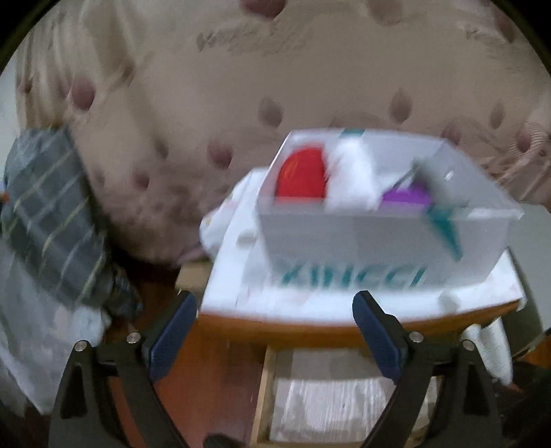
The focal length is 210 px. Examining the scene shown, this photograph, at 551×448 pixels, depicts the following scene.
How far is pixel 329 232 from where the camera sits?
0.559ft

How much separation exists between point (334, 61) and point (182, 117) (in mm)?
356

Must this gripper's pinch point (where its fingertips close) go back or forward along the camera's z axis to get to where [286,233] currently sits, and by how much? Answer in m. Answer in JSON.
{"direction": "forward", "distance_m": 0.051}

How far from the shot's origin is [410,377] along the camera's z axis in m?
0.047

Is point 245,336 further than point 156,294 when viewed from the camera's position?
No

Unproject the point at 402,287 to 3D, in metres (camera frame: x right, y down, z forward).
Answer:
(0.139, 0.060, 0.198)

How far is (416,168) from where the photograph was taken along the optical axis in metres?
0.217

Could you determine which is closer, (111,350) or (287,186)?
(111,350)

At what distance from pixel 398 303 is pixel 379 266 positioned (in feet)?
0.185

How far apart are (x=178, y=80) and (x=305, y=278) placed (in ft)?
1.579

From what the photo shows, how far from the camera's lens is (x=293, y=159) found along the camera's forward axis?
0.829 feet

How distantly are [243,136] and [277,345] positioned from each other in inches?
17.28

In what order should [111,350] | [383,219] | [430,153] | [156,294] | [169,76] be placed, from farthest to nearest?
[156,294] → [169,76] → [430,153] → [383,219] → [111,350]

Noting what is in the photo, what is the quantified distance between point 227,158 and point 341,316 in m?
0.445

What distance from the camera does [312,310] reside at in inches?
8.31

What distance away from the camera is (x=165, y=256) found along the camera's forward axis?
708mm

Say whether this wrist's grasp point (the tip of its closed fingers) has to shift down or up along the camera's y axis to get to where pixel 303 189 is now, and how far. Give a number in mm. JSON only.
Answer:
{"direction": "up", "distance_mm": 80}

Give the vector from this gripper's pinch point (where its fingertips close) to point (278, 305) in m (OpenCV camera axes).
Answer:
(0.003, 0.044, 0.092)

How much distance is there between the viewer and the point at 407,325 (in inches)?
6.86

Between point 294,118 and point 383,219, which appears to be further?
point 294,118

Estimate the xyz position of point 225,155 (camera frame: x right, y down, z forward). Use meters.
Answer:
(-0.124, -0.192, 0.492)

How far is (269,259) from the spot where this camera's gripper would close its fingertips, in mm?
81

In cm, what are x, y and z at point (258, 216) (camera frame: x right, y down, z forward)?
(-1.4, -1.4, 17.7)

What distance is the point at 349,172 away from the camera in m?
0.188

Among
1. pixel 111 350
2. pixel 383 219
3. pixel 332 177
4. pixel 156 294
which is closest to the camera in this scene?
pixel 111 350

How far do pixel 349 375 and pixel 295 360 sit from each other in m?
0.109

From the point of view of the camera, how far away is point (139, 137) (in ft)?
1.428
